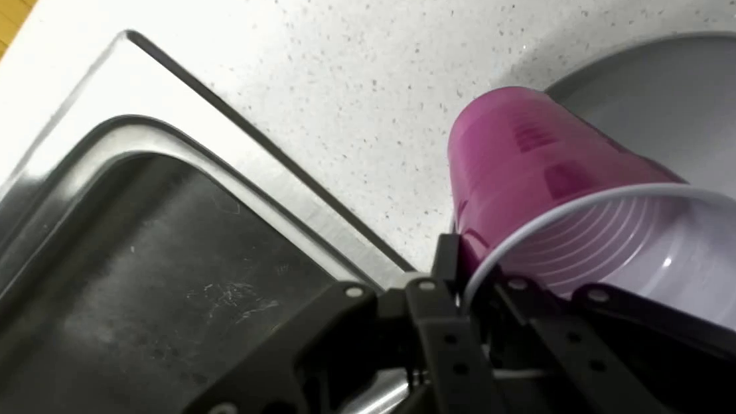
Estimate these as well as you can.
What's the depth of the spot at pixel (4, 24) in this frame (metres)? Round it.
1.12 m from the camera.
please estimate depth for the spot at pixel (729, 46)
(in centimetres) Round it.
Estimated at 27 cm.
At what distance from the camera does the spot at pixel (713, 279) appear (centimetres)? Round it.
Close to 16 cm.
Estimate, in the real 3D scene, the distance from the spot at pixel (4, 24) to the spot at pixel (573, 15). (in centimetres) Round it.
Straight line: 130 cm.
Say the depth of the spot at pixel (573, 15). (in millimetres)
275 mm.
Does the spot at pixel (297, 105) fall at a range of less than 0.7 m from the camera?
Yes
